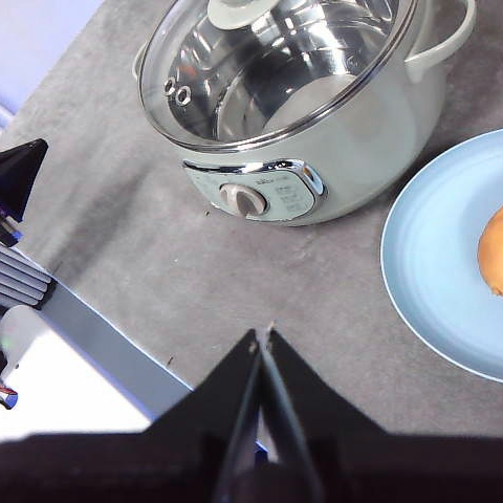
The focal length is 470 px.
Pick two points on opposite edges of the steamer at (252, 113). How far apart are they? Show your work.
Actual size: about 24.3 cm
Endpoints: (146, 113), (439, 113)
Apparent size = 439 - 146 = 293 px
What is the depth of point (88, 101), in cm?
70.7
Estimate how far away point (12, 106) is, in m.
1.373
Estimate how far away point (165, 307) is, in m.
0.477
